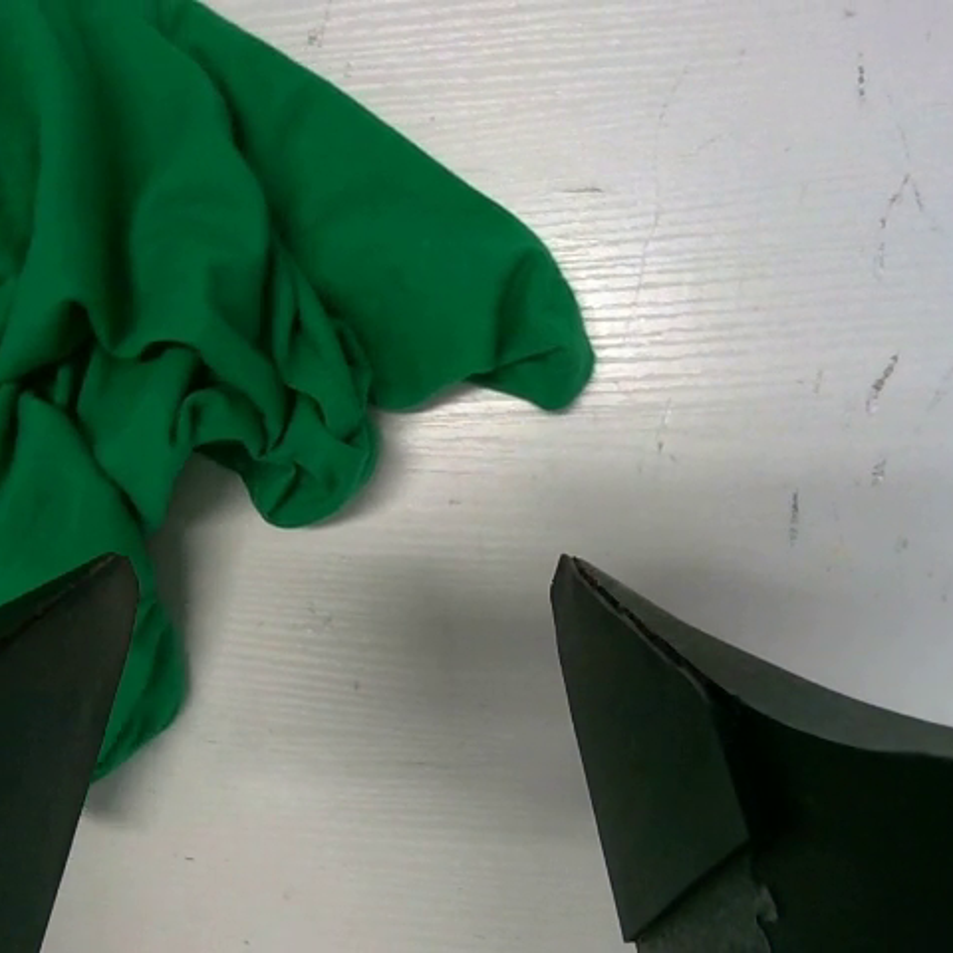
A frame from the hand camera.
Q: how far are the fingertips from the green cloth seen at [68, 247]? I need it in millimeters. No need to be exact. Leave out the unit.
116
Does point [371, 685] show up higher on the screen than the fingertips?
no
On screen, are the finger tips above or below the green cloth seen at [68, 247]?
below
